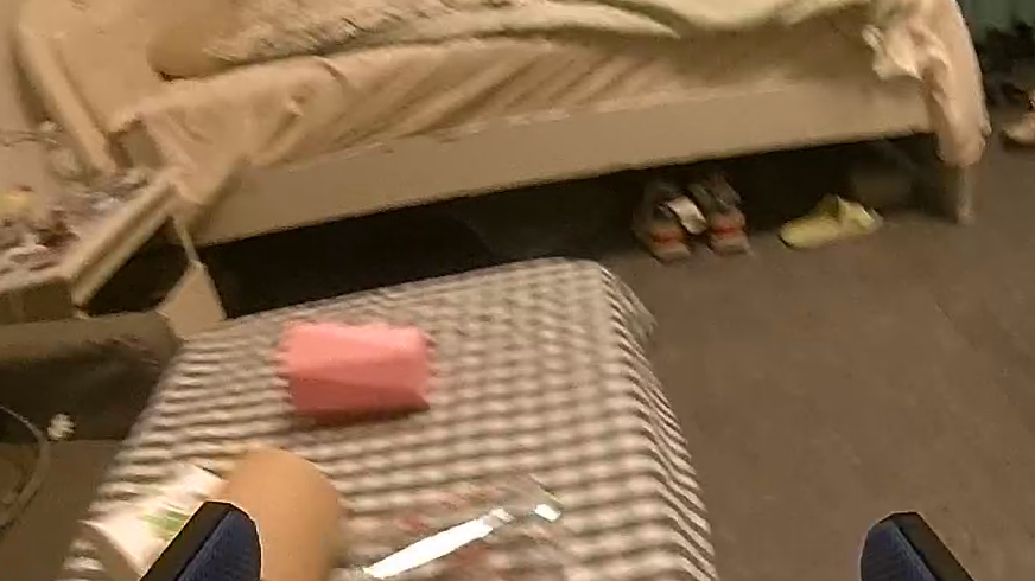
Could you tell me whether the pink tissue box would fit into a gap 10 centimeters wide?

yes

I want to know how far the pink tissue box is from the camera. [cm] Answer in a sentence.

The pink tissue box sits about 47.7 centimeters away.

